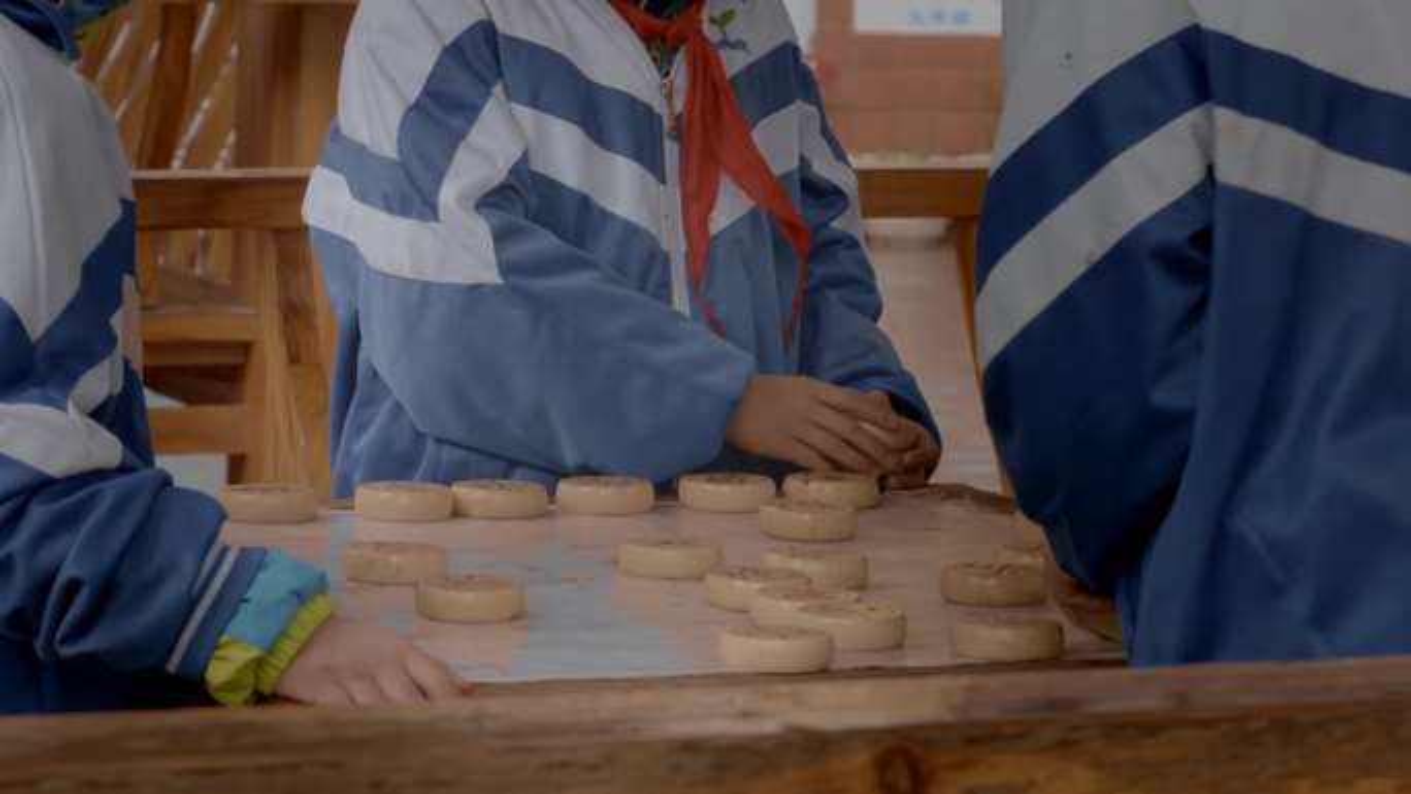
The blue sleeve cuff located at (213,607) appears at a camera distance of 186 cm.
Between the yellow and blue sleeve located at (267,630) and the jacket zipper located at (673,194), the one more in the foreground is the yellow and blue sleeve.
The distance between the lens and the surface at (1348,240) is 178 cm.
Judging by eye, the surface at (487,394) is 258 cm from the camera.
The yellow and blue sleeve located at (267,630) and the jacket zipper located at (673,194) sit about 94 cm from each other.
The real-world distance between the blue sleeve cuff located at (213,607) and the surface at (357,120) is approximately 86 cm.
Looking through the camera, the surface at (1001,205) is about 183 cm away.
